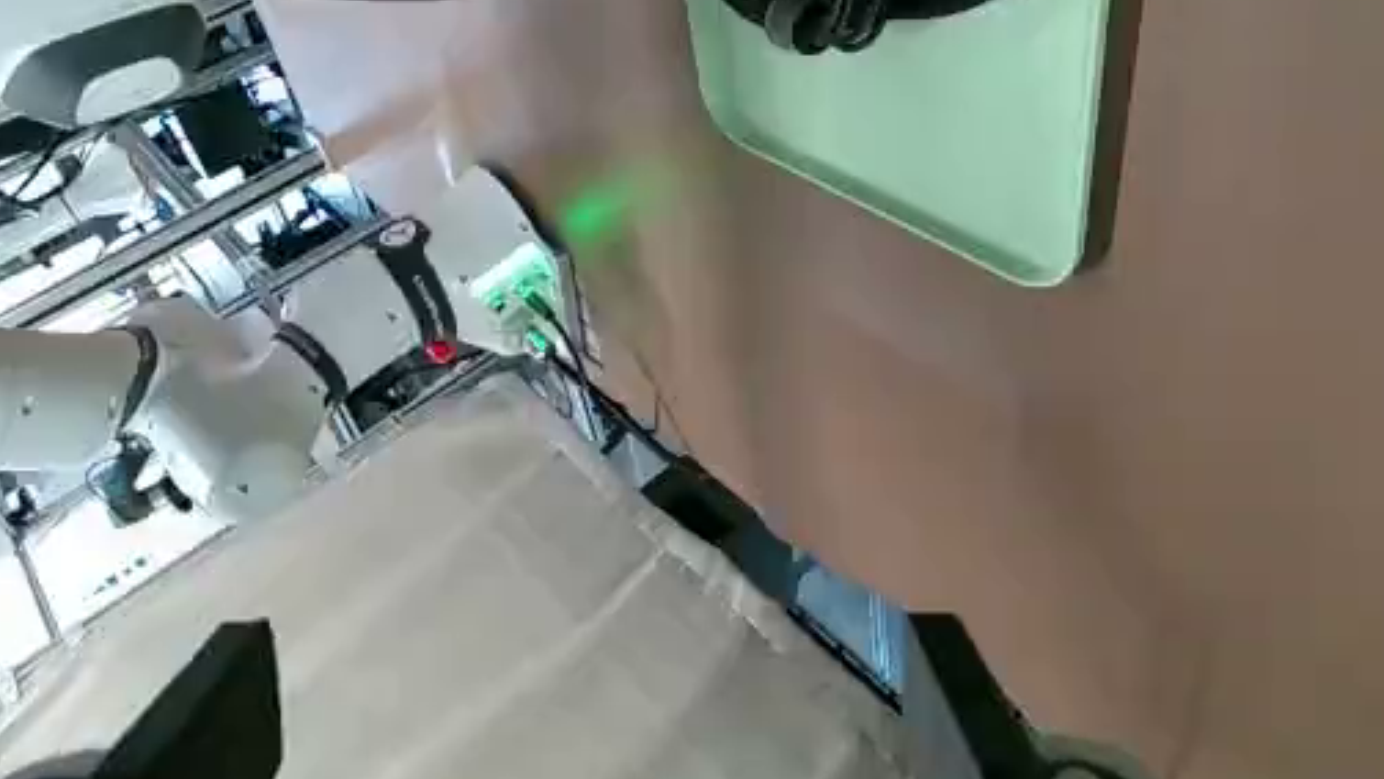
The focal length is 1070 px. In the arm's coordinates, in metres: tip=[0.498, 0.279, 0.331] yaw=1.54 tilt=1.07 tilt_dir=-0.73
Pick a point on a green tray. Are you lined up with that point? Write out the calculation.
Green tray: pixel (958, 130)
Going straight down, the gripper lands: above the image
Offset right in the image ≈ -0.153 m
Offset up in the image ≈ -0.211 m
Image right, in the arm's axes = (cos(yaw), sin(yaw)) = (cos(1.54), sin(1.54)) = (0.031, 1.000)
Image up, in the arm's axes = (-sin(yaw), cos(yaw)) = (-1.000, 0.031)
Move = offset right × image right + offset up × image up = -0.153 × (0.031, 1.000) + (-0.211) × (-1.000, 0.031) = (0.206, -0.160) m
Goal = tip + move = (0.498, 0.279) + (0.206, -0.160) = (0.704, 0.119) m
Distance to move = √(0.206² + (-0.160)²) = 0.261 m
Lined up (within 0.02 m)? 0.261 ≥ 0.02, so no
